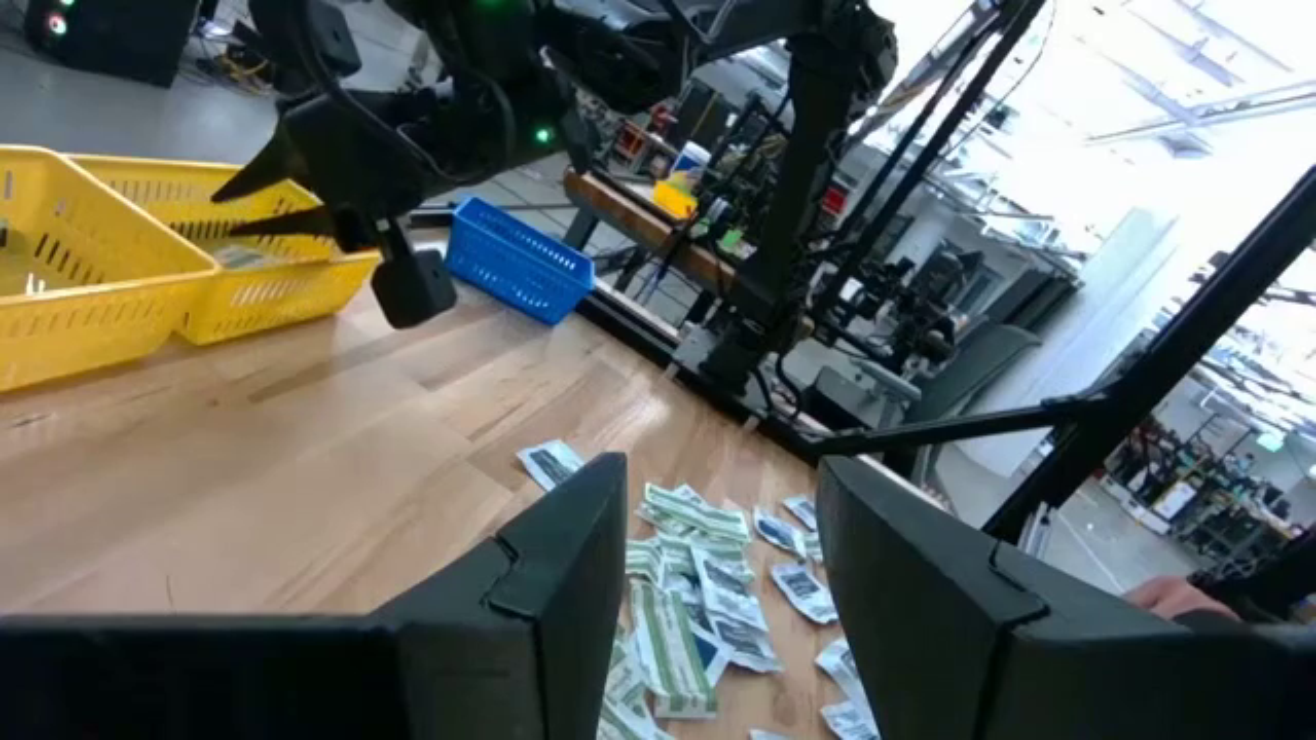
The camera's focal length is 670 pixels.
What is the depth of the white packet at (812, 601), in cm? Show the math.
Actual size ≈ 5.3 cm
Opposite edges: (780, 565), (831, 622)
Apparent size = √((831 − 780)² + (622 − 565)²) = 76 px
Distance from the camera = focal length × actual size / apparent size = 670 × 5.3 / 76 = 46.7 cm
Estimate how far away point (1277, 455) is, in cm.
361.6
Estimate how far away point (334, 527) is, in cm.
30.9
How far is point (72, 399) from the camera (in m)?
0.288
